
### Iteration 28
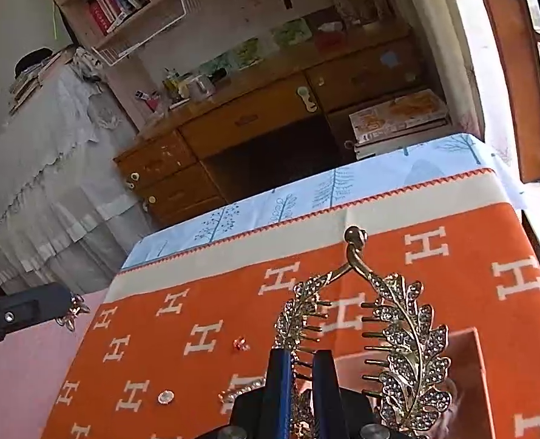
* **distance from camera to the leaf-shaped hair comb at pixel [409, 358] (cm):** 13

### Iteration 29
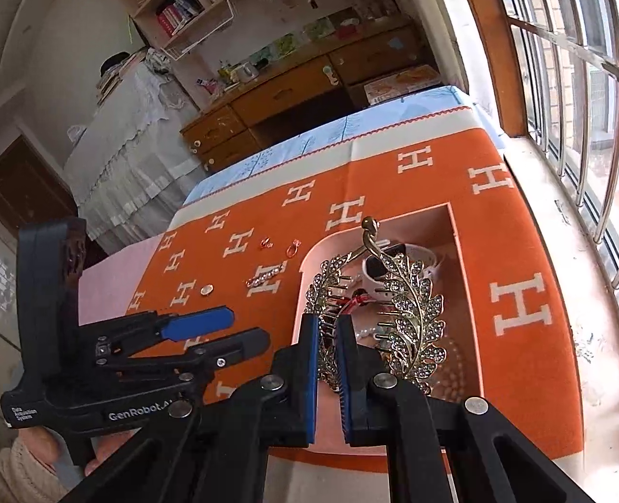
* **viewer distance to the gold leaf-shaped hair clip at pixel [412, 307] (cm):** 14
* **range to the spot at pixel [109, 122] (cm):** 142
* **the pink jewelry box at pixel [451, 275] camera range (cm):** 22
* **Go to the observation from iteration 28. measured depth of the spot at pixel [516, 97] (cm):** 70
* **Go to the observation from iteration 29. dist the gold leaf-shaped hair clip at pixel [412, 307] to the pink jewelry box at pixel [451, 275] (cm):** 10
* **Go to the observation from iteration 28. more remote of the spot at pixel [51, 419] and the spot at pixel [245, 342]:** spot at pixel [51, 419]
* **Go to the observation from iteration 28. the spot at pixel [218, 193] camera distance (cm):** 145
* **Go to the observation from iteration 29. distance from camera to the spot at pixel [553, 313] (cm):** 16
